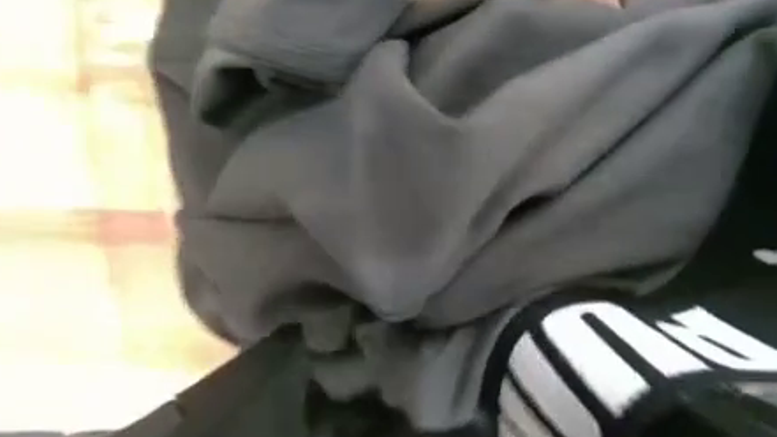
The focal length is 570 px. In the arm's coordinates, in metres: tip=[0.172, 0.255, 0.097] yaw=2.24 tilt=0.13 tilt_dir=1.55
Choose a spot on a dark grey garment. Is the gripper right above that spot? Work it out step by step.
Dark grey garment: pixel (458, 155)
Where the gripper would land: (422, 258)
Error right in the picture ≈ 0.010 m
Error up in the picture ≈ 0.024 m
Picture right, in the arm's axes = (cos(yaw), sin(yaw)) = (cos(2.24), sin(2.24)) = (-0.620, 0.784)
Picture up, in the arm's axes = (-sin(yaw), cos(yaw)) = (-0.784, -0.620)
Move = error right × picture right + error up × picture up = 0.010 × (-0.620, 0.784) + 0.024 × (-0.784, -0.620) = (-0.025, -0.007) m
Goal = tip + move = (0.172, 0.255) + (-0.025, -0.007) = (0.147, 0.248) m
Length of the move = √((-0.025)² + (-0.007)²) = 0.026 m
Lined up (within 0.02 m)? 0.026 ≥ 0.02, so no
